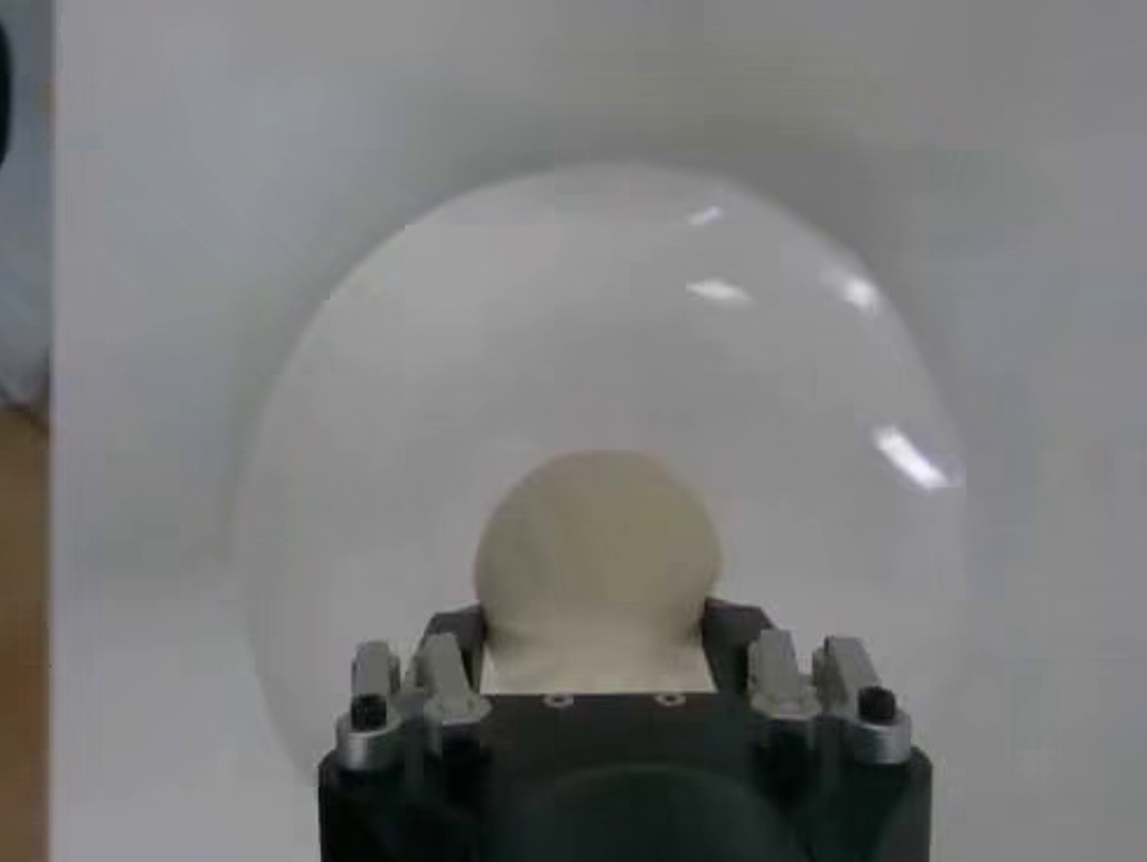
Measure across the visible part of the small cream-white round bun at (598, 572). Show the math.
True span ≈ 7.2 cm
Endpoints: (476, 572), (717, 572)
Span in pixels = 717 - 476 = 241 px
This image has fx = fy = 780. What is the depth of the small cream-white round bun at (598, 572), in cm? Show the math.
Distance from the camera = focal length × true span / span in pixels = 780 × 7.2 / 241 = 23.3 cm
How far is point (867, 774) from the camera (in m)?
0.145
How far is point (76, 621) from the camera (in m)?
0.303
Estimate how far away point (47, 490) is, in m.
1.011
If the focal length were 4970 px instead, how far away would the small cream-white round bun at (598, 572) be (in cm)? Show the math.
Distance from the camera = focal length × true span / span in pixels = 4970 × 7.2 / 241 = 148.5 cm
